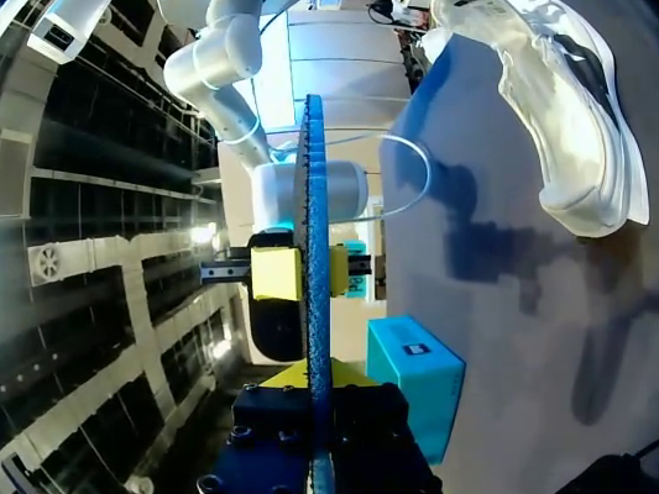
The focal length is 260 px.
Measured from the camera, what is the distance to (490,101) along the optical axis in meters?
0.31

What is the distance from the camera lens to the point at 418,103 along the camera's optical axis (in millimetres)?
588

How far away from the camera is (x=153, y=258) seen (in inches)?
180.57

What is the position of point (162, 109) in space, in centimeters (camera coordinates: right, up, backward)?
(-370.5, 317.0, -439.7)

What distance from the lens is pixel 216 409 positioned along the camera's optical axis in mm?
5540

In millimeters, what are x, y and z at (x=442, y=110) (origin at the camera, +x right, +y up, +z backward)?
(245, 299, -475)

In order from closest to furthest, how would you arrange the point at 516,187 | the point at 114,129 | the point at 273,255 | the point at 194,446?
the point at 273,255, the point at 516,187, the point at 114,129, the point at 194,446

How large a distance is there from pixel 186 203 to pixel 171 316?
8.984ft

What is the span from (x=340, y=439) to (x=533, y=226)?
340 mm

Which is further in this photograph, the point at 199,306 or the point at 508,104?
the point at 199,306

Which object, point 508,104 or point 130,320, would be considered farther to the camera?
point 130,320

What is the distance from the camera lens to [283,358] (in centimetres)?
20.7

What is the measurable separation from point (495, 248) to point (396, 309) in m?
0.63

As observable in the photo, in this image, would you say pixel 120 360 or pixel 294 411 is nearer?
pixel 294 411

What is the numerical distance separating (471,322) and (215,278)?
437 millimetres

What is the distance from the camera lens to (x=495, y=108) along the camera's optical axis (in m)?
0.30

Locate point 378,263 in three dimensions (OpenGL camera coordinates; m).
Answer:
(0.367, -0.122, -1.915)

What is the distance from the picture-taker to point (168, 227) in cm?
508.2

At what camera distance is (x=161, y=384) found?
405.0 centimetres

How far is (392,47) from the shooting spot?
2027 millimetres

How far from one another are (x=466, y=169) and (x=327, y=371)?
1.526ft

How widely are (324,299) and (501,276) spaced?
1.212ft

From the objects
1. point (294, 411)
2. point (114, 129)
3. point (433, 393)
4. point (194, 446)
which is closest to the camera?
point (294, 411)
